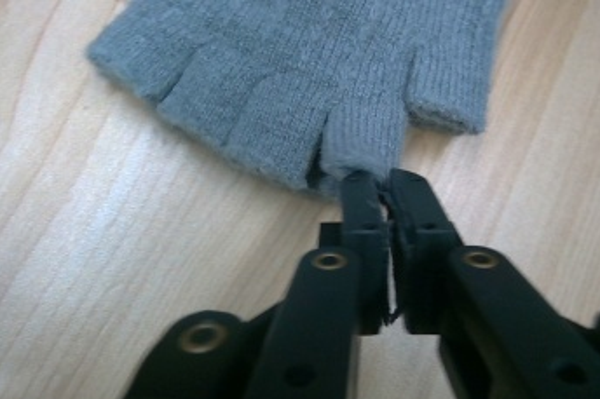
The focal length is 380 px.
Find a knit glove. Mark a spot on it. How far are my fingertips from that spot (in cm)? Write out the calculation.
Where the fingertips would meet: at (372, 192), depth ≈ 10.8 cm
Knit glove: at (295, 81), depth ≈ 11.2 cm
Forward = object depth - fingertip depth = 11.2 - 10.8 = 0.4 cm
Right of the fingertips ≈ -2.3 cm
Down from the fingertips ≈ -3.3 cm
Total distance = √(forward² + right² + down²) = √(0.4² + (-2.3)² + (-3.3)²) = 4.0 cm
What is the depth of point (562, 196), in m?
0.143
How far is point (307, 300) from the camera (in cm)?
6.5
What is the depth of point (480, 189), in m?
0.137
